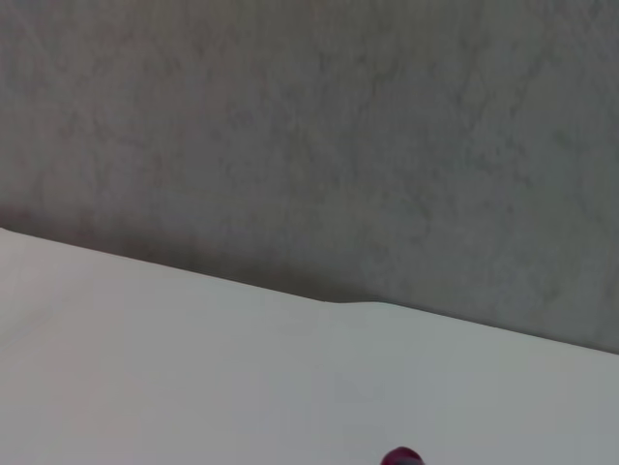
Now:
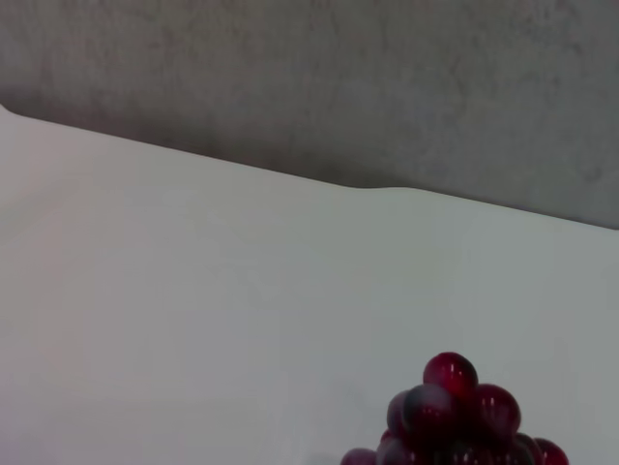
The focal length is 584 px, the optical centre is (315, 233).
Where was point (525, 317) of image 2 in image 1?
[493, 432]
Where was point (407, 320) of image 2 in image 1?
[381, 436]
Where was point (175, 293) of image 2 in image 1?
[155, 410]
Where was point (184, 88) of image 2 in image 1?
[170, 208]
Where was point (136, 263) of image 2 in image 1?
[118, 380]
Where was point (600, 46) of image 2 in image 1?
[546, 179]
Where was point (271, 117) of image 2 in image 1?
[251, 235]
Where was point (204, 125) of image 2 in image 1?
[187, 242]
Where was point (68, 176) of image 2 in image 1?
[54, 292]
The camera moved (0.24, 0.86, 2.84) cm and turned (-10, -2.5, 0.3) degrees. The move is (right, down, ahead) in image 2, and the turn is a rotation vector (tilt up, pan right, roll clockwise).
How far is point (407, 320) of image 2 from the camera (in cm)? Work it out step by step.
In image 1: (381, 436)
Lens distortion: small
Without the rotation = (381, 436) rotated by (10, 2.5, -0.3) degrees = (404, 328)
Disparity in y = 328 − 320 = 8 px, too small to triangulate
Estimated depth ≈ 35.4 cm
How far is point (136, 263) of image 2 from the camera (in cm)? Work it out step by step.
In image 1: (118, 380)
Lens distortion: small
Without the rotation = (118, 380) rotated by (10, 2.5, -0.3) degrees = (152, 275)
Disparity in x = 152 − 136 = 16 px
Pixels from centre = 152 − 315 = -163 px
Depth = (focal length × move right − pixels from centre × move ahead) / disparity = (584 × 0.24 − (-163) × 2.84) / 16 = (140.16 − (-462.92)) / 16 = 603.08 / 16 = 37.7 cm
